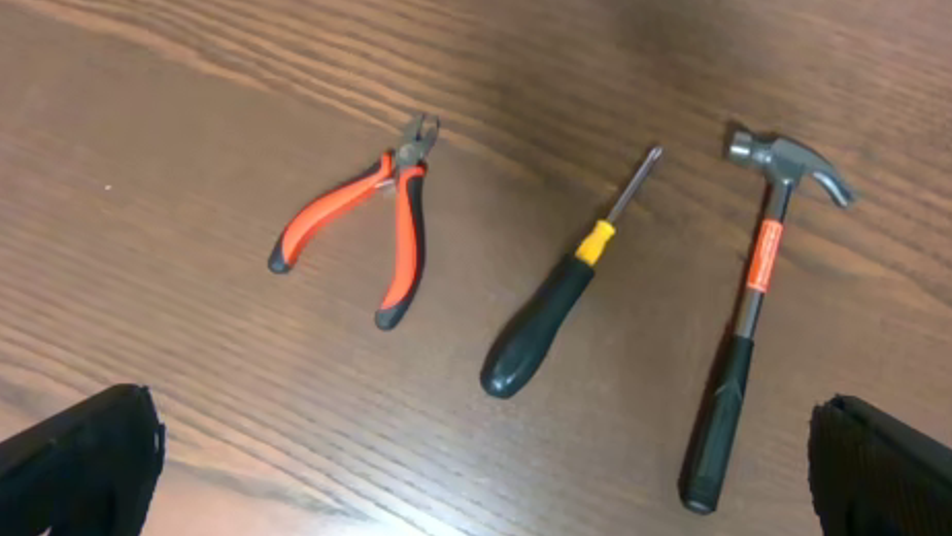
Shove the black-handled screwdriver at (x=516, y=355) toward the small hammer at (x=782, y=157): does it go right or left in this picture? Right
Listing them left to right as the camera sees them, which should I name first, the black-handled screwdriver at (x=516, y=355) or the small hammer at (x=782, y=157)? The black-handled screwdriver
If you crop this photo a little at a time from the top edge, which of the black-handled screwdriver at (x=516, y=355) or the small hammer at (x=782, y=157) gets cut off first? The small hammer
